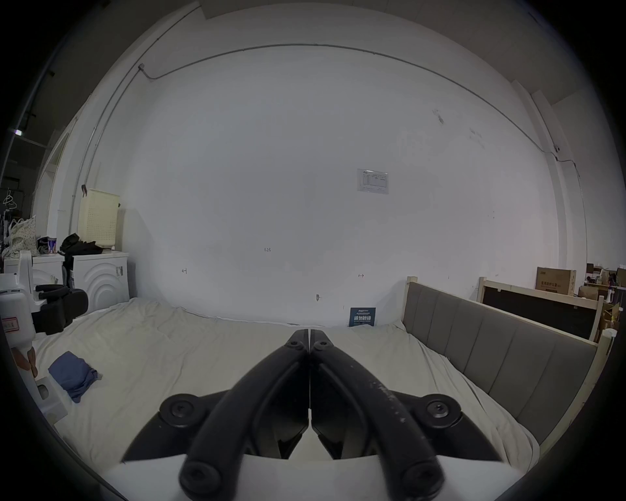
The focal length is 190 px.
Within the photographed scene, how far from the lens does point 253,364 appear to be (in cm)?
62.5

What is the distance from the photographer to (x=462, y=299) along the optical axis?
596 millimetres

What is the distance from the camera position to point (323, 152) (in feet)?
3.83

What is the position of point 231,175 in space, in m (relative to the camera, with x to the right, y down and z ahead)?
(-0.579, -0.527, 1.152)

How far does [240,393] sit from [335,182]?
4.074 feet

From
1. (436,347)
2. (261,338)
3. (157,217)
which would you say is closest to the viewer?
(436,347)

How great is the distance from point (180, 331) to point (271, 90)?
6.033ft

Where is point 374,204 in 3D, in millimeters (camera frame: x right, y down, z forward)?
(413, -309, 1179)

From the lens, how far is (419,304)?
91.7 cm

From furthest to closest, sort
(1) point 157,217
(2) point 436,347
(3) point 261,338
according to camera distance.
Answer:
(1) point 157,217 → (3) point 261,338 → (2) point 436,347

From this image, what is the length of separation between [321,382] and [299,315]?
1.15 meters

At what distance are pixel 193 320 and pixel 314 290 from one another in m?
0.79

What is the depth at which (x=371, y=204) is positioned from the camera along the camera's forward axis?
1.18 meters

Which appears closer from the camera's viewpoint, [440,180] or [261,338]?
[261,338]

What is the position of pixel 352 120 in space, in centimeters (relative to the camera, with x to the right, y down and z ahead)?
(29.9, -99.2, 116.5)

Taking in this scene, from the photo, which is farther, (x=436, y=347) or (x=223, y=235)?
(x=223, y=235)

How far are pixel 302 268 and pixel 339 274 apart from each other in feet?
0.78

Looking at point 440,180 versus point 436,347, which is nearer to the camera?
point 436,347

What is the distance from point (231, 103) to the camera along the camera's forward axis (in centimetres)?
113.3

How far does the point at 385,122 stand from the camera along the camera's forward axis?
1171mm

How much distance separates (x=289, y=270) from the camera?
1.17 m

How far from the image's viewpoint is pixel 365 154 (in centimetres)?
117.3

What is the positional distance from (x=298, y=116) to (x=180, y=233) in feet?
4.08
